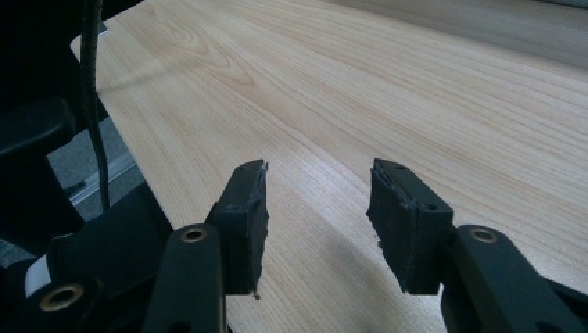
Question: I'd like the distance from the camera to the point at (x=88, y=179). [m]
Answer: 1.277

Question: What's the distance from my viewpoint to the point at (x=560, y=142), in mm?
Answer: 142

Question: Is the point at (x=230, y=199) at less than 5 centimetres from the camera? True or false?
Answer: false

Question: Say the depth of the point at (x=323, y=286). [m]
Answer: 0.130

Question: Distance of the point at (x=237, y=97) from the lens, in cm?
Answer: 22.5

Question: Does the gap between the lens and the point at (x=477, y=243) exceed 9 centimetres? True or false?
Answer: false

